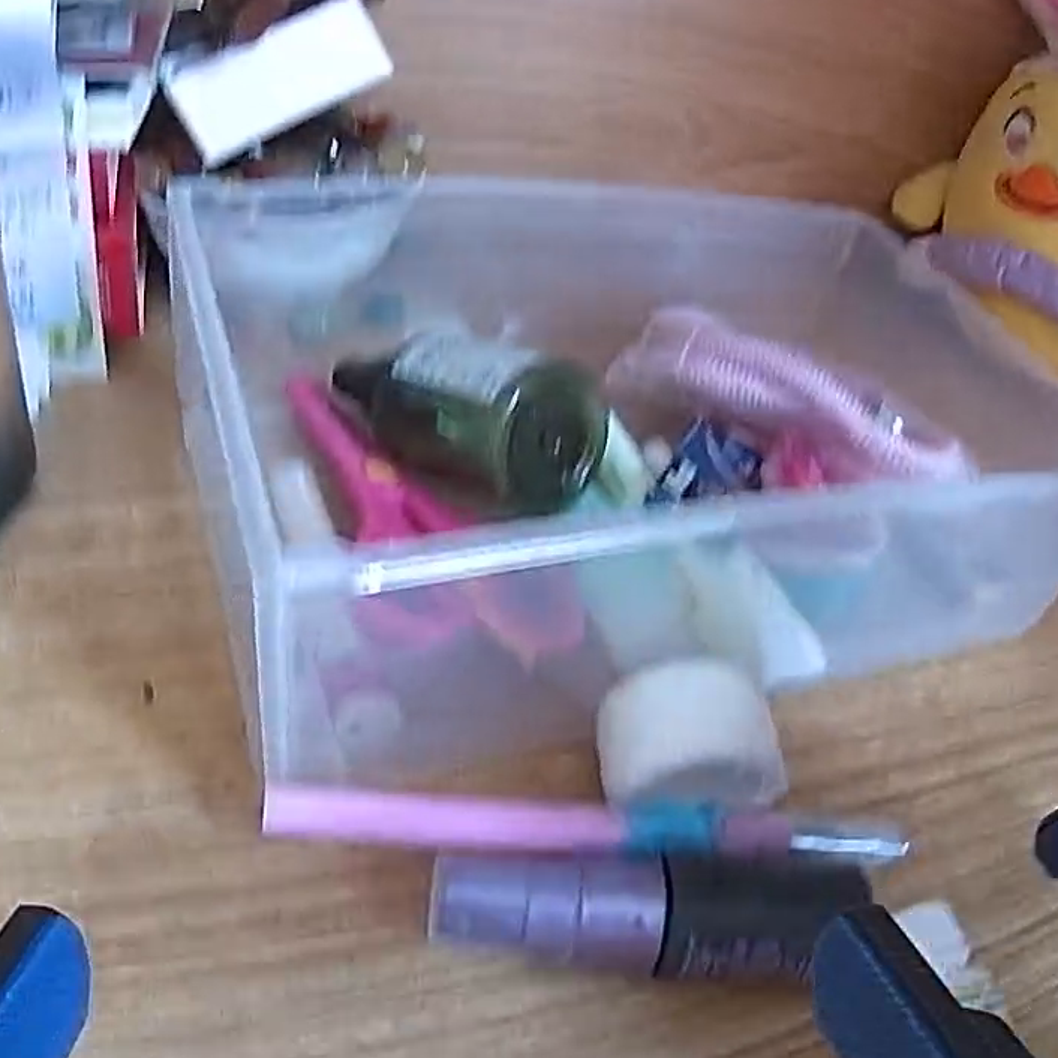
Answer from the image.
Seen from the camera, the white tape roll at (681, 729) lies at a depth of 7.1 in.
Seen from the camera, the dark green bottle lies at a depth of 8.4 in.
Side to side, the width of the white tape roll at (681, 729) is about 1.5 in.
